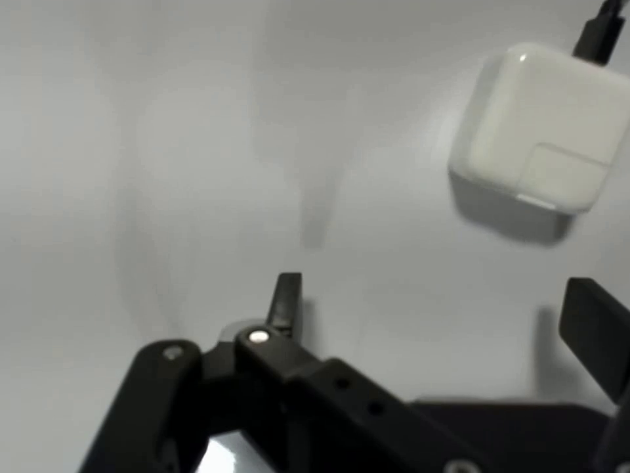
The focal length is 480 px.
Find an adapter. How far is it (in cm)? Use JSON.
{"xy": [550, 128], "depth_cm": 14.6}
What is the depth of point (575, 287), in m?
0.152
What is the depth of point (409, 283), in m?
0.186
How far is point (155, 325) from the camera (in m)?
0.184
